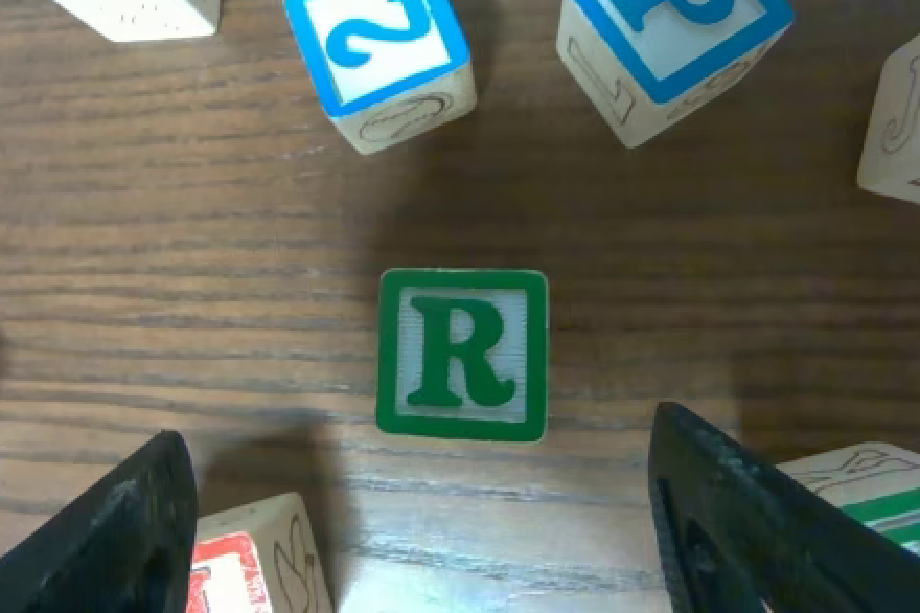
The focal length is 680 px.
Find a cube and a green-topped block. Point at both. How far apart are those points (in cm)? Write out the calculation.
Cube: at (381, 44), depth ≈ 13.0 cm
Green-topped block: at (461, 316), depth ≈ 12.1 cm
Offset in the image plane ≈ 5.3 cm
Depth offset = 13.0 − 12.1 = 0.9 cm
Distance = √(offset in the image plane² + depth offset²) = √(5.3² + 0.9²) = 5.4 cm
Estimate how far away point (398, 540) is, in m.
0.146
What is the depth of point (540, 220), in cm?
15.1
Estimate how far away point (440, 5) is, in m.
0.130
